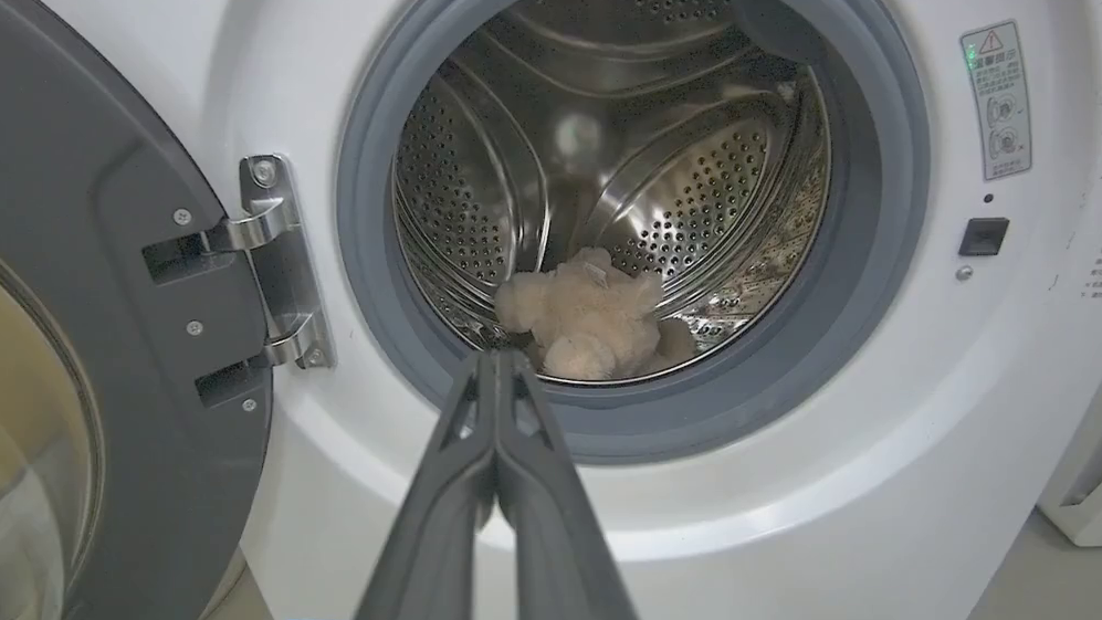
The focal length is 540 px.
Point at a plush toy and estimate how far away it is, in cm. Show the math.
Pixel: (591, 314)
Opposite edges: (496, 313), (653, 313)
Span in the image = 653 - 496 = 157 px
Real span ~ 16.6 cm
Depth = focal length * real span / span in the image = 540 * 16.6 / 157 = 57.1 cm
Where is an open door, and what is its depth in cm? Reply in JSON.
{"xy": [25, 339], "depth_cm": 22.7}
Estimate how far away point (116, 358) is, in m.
0.263
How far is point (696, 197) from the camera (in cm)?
69.3
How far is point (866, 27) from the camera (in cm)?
25.9
